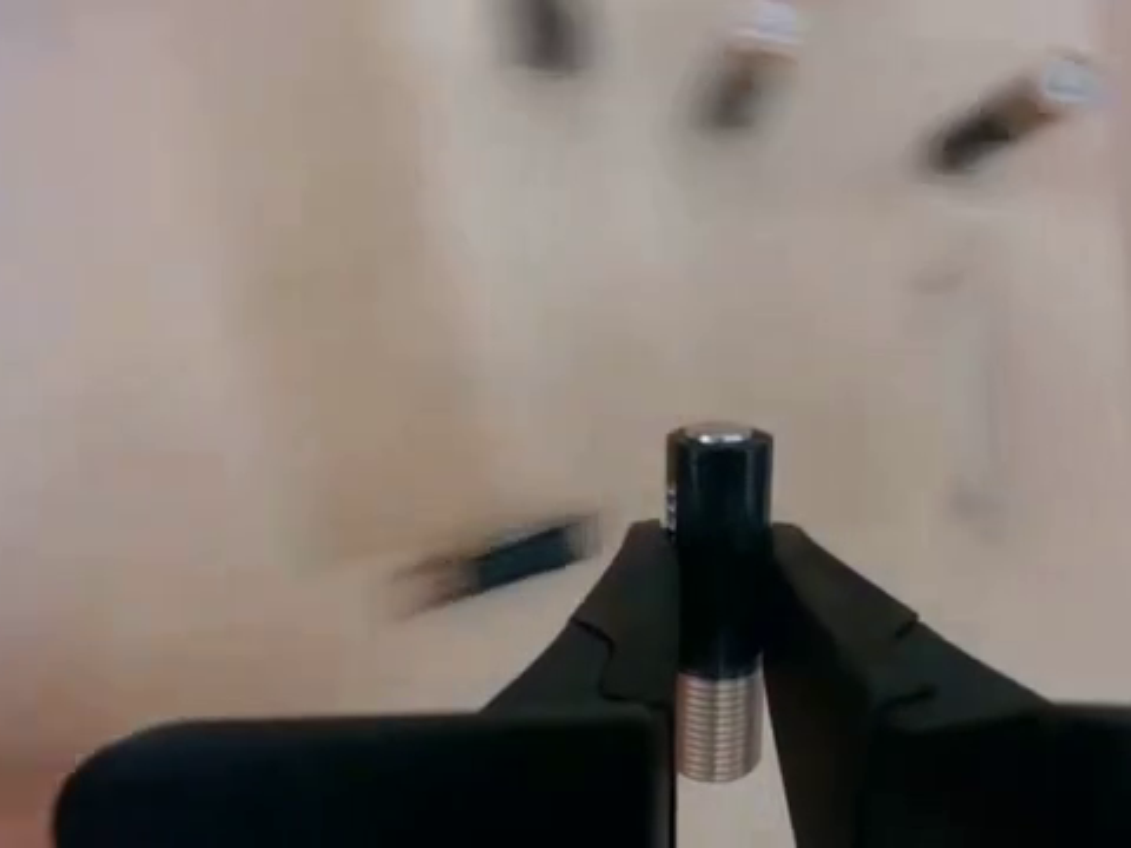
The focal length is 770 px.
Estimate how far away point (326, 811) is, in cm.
3.6
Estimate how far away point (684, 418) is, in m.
0.170
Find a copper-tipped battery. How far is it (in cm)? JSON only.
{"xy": [717, 451], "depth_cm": 10.0}
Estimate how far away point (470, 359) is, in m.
0.169
